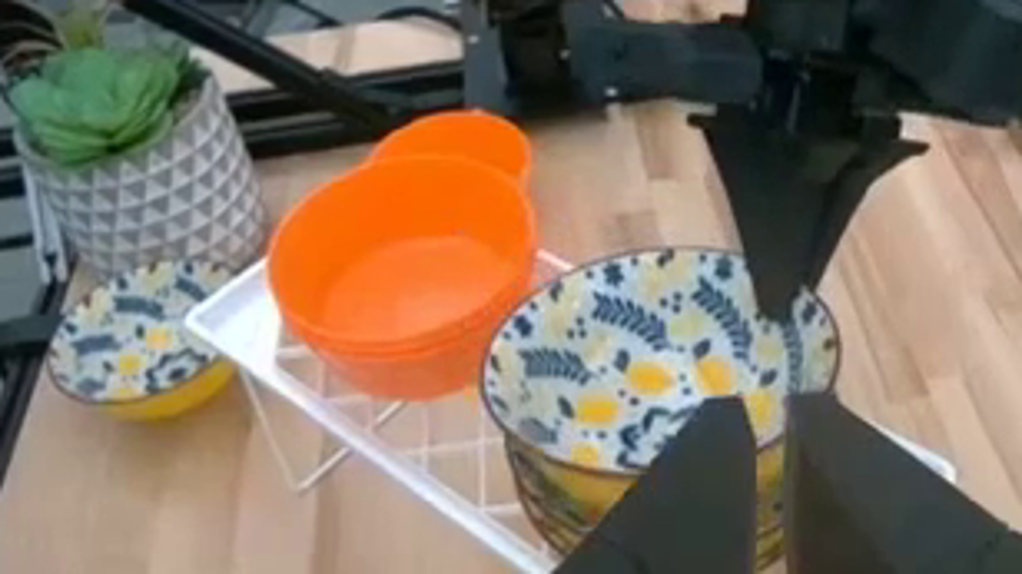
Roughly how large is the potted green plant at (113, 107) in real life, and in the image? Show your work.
Real size ~ 17.4 cm
Endpoints: (72, 8), (176, 256)
Size in the image = sqrt((176 - 72)**2 + (256 - 8)**2) = 269 px
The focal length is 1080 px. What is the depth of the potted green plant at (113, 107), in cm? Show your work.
Distance from the camera = focal length * real size / size in the image = 1080 * 17.4 / 269 = 69.9 cm
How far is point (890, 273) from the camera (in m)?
0.729
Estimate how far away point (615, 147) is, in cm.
84.4
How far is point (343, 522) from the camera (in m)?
0.616
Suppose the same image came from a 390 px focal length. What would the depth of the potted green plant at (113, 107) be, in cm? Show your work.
Distance from the camera = focal length * real size / size in the image = 390 * 17.4 / 269 = 25.2 cm
